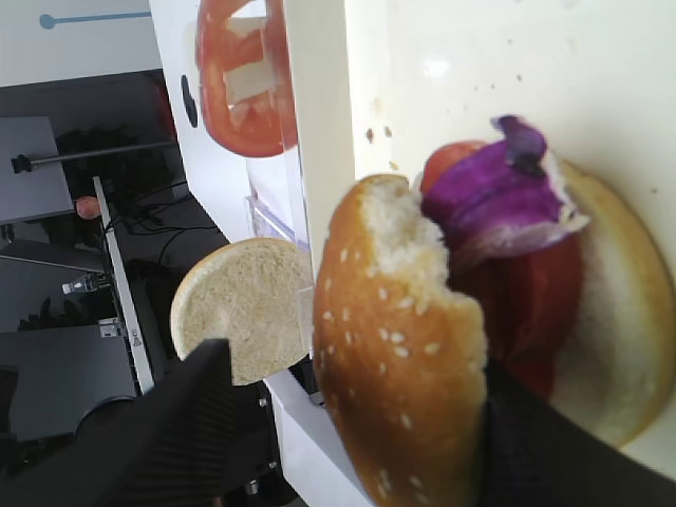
Give the horizontal offset in the image from the fingertips to the pale bun disc located at column 238, row 296.
left by 5.7 centimetres
Along the gripper's axis, how far is the pale bun disc located at column 238, row 296 ahead of the jaws?
about 15.9 centimetres
